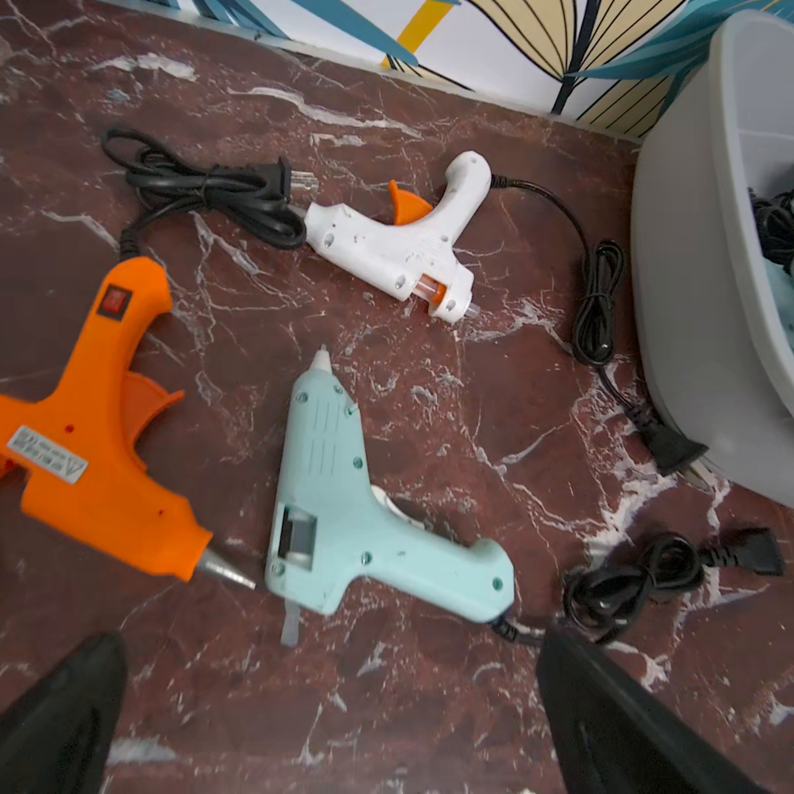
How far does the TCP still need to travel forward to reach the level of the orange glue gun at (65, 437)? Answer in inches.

3.4in

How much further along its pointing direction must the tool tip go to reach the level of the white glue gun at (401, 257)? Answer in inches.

7.5in

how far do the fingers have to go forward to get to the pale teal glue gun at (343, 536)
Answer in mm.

83mm

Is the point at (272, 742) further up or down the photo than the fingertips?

down

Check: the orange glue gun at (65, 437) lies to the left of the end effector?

yes

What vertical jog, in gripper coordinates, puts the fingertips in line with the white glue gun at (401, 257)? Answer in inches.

1.6in up

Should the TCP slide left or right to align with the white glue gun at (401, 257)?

right

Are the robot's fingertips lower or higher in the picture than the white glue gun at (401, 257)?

lower

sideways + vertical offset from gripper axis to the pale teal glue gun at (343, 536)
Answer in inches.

0.2in to the right; 2.0in down

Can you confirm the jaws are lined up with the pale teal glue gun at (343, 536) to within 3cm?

no

